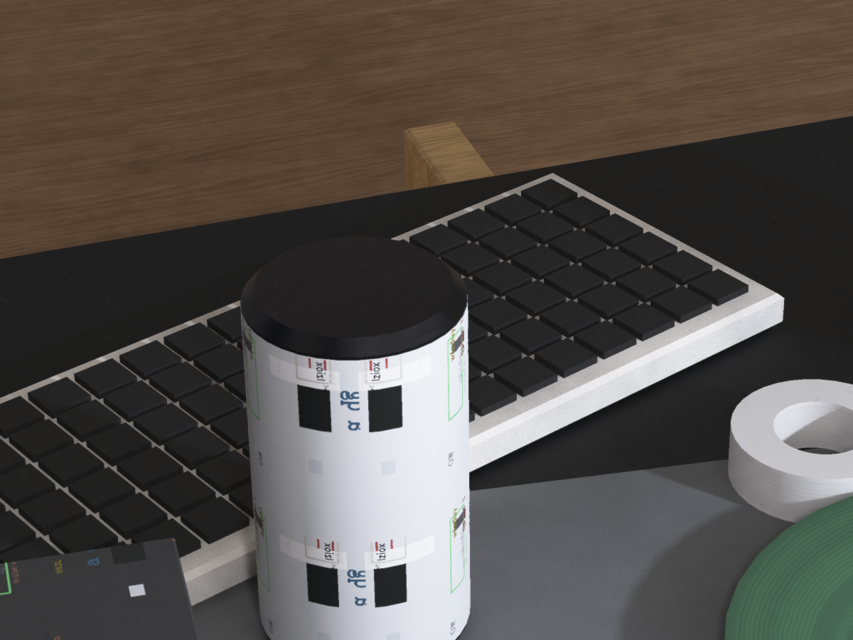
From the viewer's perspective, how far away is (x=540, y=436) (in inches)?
33.70

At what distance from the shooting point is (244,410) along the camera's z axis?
2.778ft

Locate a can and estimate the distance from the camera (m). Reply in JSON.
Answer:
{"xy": [359, 441], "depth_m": 0.700}

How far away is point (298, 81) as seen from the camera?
3.207 m

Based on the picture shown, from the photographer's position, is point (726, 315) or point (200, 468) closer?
point (200, 468)

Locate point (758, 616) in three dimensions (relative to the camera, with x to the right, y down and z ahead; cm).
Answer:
(10.1, 9.1, 75.0)

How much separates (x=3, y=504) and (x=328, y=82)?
95.69 inches

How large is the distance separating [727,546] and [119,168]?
2266mm

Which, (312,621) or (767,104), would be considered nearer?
(312,621)

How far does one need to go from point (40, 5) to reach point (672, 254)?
260.1 centimetres

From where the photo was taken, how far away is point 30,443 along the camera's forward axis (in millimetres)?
832

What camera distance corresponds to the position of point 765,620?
2.458ft

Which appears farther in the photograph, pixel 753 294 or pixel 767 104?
pixel 767 104

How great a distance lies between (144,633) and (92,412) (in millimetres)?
197

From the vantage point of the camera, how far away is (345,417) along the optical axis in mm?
696

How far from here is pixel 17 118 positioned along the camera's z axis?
10.260 feet

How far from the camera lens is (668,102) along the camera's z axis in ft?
10.296

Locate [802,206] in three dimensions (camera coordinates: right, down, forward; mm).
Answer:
(154, -46, 1003)
